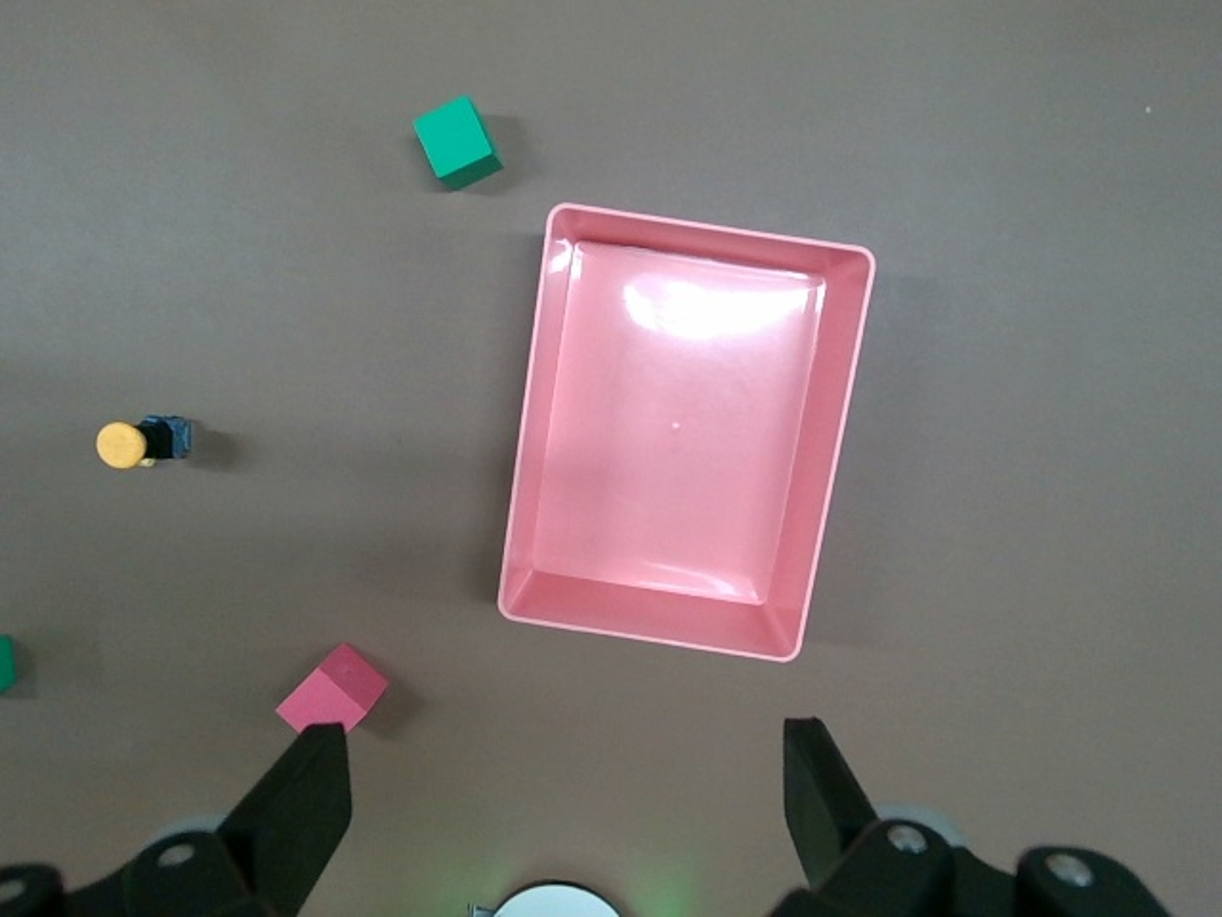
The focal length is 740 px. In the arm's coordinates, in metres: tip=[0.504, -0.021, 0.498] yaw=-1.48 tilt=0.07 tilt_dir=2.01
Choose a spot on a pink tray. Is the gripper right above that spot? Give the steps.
Pink tray: pixel (526, 480)
Going straight down, the gripper lands at: (634, 449)
Offset right in the picture ≈ -0.086 m
Offset up in the picture ≈ -0.017 m
Picture right, in the arm's axes = (cos(yaw), sin(yaw)) = (cos(-1.48), sin(-1.48)) = (0.091, -0.996)
Picture up, in the arm's axes = (-sin(yaw), cos(yaw)) = (0.996, 0.091)
Move = offset right × picture right + offset up × picture up = -0.086 × (0.091, -0.996) + (-0.017) × (0.996, 0.091) = (-0.025, 0.084) m
Goal = tip + move = (0.504, -0.021) + (-0.025, 0.084) = (0.479, 0.063) m
Length of the move = √((-0.025)² + 0.084²) = 0.088 m
Lined up (within 0.02 m)? 0.088 ≥ 0.02, so no
